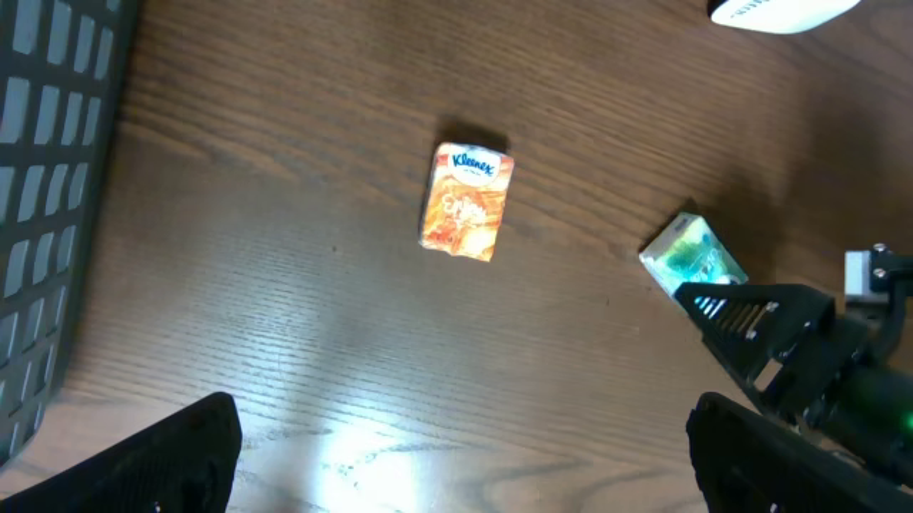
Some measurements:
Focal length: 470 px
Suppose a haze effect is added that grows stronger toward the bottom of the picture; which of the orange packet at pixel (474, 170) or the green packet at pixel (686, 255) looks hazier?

the green packet

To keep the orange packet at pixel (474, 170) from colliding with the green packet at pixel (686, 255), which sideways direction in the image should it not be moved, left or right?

right

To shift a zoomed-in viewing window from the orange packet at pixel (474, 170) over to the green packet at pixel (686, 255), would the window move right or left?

right

